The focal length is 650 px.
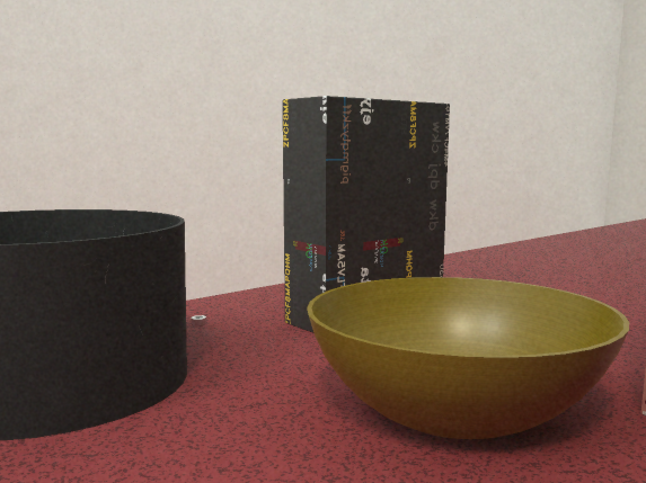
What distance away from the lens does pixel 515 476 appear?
33.2cm

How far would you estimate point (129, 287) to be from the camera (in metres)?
0.401

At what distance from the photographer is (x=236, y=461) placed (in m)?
0.350

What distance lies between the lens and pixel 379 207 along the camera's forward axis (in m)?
0.599

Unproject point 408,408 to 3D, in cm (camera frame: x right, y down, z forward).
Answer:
(4.6, 9.0, 34.6)

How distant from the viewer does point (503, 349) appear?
469 mm

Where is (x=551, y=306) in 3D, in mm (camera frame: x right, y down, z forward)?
(163, 46, 459)

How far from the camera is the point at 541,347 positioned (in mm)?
452

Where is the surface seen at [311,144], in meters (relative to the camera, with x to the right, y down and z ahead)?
(-0.010, -0.083, 0.568)

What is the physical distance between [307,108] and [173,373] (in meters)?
0.255

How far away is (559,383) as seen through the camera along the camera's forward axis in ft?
1.071

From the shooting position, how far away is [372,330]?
0.475m

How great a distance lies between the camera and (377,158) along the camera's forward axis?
1.937 ft
